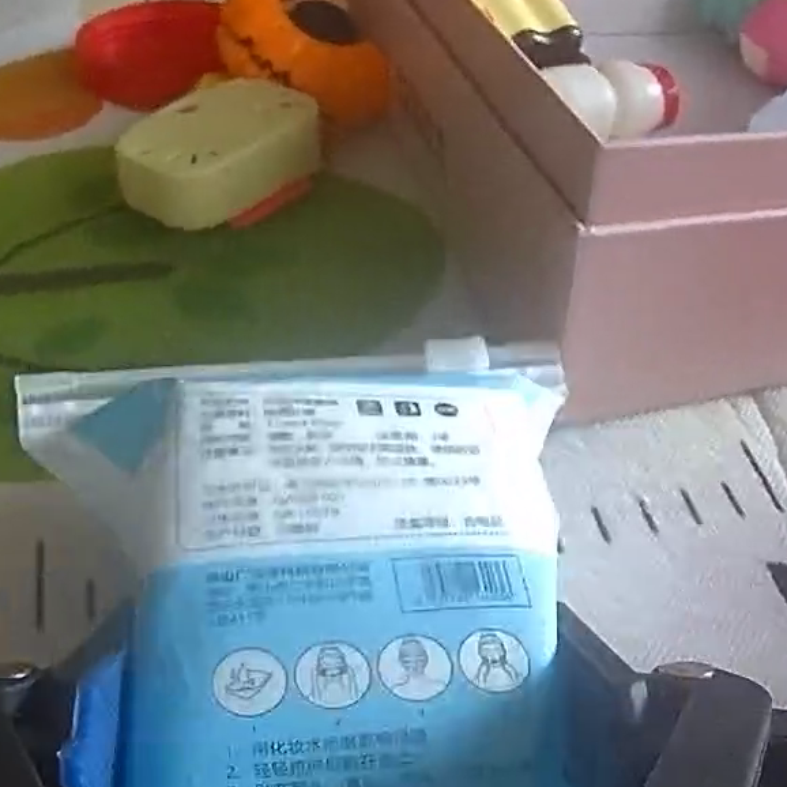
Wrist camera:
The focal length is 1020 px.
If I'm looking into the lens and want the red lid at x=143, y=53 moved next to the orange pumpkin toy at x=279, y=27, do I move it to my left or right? Left
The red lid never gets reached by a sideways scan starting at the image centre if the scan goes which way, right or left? Right
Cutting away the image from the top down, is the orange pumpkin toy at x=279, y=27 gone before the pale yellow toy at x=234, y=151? Yes
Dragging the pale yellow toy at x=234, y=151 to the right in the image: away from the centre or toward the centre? Toward the centre
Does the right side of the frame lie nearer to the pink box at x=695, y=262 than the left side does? Yes
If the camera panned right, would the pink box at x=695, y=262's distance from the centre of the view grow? No
